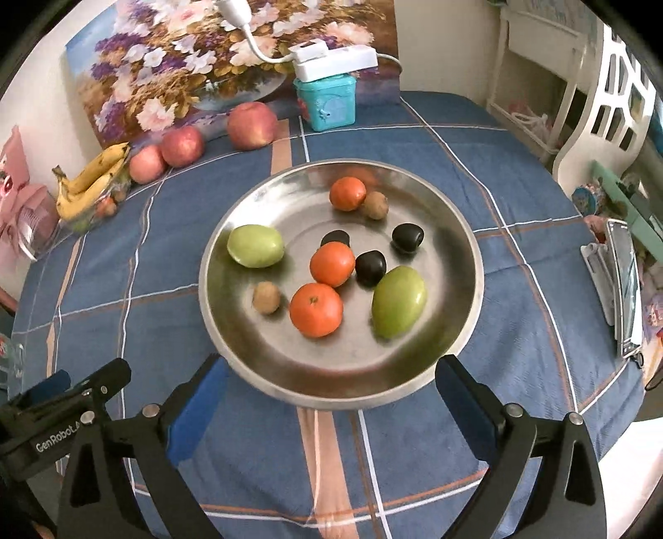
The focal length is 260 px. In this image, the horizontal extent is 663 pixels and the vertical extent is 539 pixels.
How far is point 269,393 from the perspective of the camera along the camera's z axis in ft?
0.483

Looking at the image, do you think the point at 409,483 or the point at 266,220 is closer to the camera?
the point at 409,483

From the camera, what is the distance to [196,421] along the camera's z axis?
71 millimetres

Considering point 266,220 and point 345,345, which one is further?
point 266,220

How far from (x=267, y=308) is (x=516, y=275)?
23.2cm

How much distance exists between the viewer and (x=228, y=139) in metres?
0.362

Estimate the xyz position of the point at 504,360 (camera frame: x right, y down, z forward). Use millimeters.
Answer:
(143, 62, 166)

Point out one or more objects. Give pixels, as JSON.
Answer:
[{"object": "white chair", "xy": [613, 108]}, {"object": "flower painting", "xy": [187, 62]}, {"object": "steel plate", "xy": [435, 365]}]

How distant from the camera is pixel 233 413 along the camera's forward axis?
170 mm

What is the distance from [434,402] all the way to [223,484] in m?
0.176

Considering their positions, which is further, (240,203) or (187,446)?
(240,203)

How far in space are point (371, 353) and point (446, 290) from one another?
0.081m

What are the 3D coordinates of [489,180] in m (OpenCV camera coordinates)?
(0.205, -0.133, 0.259)

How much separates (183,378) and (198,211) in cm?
19.5

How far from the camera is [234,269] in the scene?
0.721 ft

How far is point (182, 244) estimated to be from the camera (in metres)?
0.255

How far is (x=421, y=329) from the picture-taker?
0.609 feet

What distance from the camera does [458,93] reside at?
40.3 cm
